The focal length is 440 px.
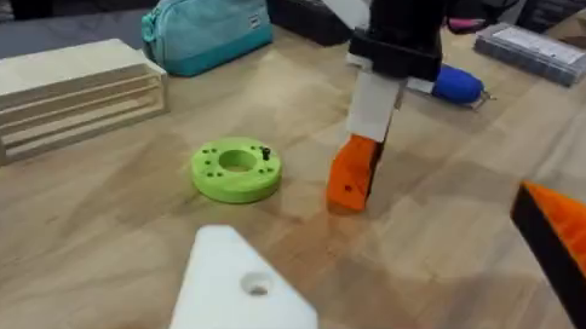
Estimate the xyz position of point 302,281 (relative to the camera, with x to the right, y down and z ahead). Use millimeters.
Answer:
(8, 94, 353)

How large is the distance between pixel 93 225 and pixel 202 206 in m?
0.092

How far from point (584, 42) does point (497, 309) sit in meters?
1.396

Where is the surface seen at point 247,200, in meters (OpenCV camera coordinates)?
(-0.042, 0.034, 0.417)

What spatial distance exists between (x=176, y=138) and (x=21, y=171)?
14.8 centimetres

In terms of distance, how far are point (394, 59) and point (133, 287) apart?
0.254 m

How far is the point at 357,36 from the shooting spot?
0.319m

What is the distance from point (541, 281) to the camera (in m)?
0.379

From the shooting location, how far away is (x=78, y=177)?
425 mm

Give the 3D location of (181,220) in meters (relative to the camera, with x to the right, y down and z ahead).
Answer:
(-0.098, 0.050, 0.393)

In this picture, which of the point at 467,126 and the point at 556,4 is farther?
the point at 556,4

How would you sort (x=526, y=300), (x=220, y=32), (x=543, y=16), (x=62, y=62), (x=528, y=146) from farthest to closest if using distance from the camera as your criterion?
(x=543, y=16), (x=220, y=32), (x=528, y=146), (x=62, y=62), (x=526, y=300)

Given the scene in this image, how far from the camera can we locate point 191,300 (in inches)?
4.07

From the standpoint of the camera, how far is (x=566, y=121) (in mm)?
641

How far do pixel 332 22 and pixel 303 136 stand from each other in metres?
0.299

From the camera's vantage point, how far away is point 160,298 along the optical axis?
1.072ft

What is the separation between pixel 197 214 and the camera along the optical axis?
1.319 ft

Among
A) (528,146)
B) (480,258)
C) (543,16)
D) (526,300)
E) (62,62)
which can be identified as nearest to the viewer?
(526,300)

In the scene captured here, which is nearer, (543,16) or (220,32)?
(220,32)

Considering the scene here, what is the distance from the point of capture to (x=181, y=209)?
0.404 metres

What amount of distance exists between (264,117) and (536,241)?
42.8cm

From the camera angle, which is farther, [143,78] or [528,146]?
[528,146]

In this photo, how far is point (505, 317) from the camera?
0.345 m
